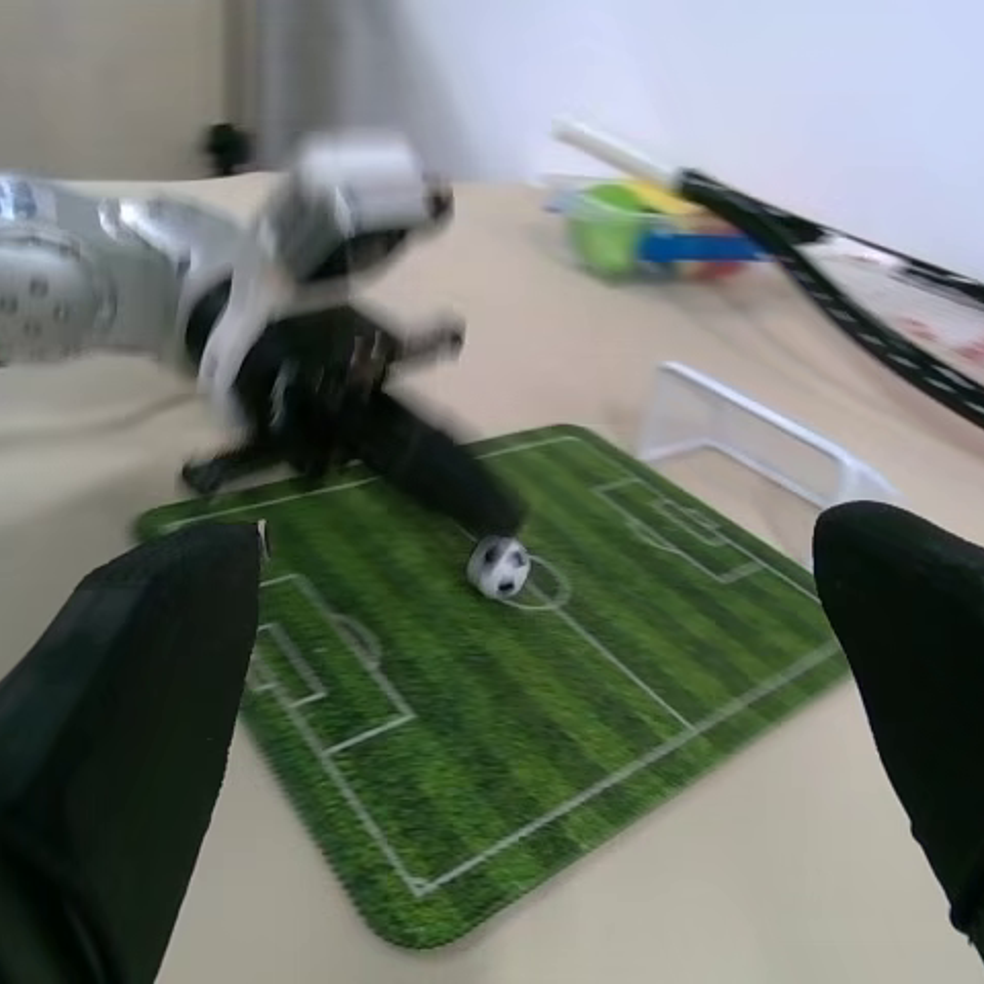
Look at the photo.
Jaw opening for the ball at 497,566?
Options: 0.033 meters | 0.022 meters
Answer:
0.022 meters
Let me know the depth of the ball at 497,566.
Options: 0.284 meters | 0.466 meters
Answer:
0.284 meters
